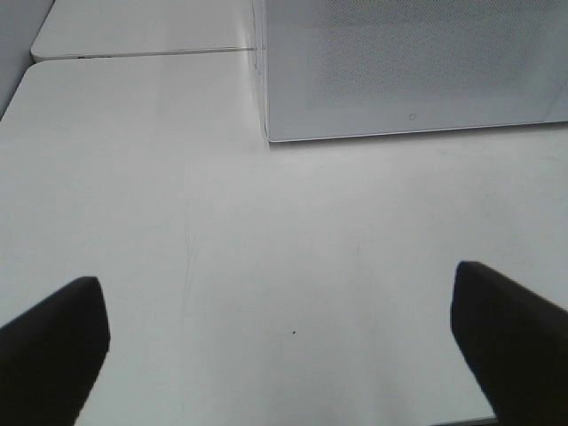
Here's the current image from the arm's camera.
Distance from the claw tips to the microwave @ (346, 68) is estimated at 38.4 centimeters.
